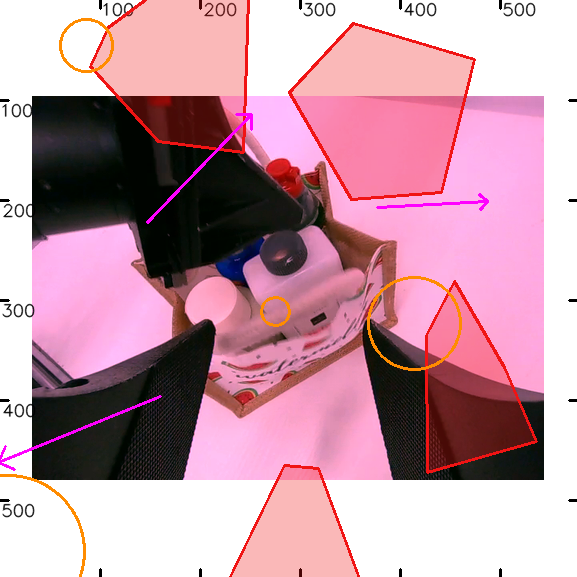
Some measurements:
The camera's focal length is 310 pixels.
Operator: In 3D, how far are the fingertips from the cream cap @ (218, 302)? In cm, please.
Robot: Approximately 12.6 cm.
